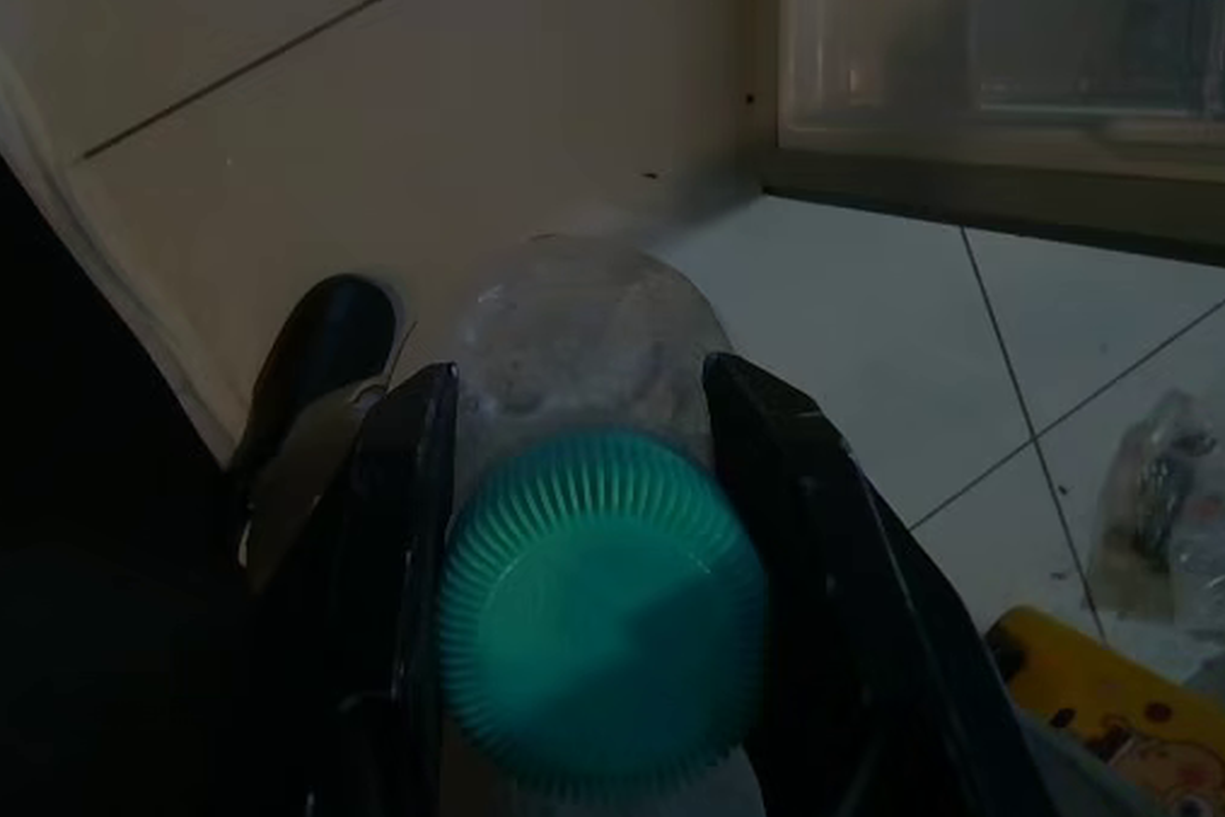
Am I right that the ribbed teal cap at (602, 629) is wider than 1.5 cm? yes
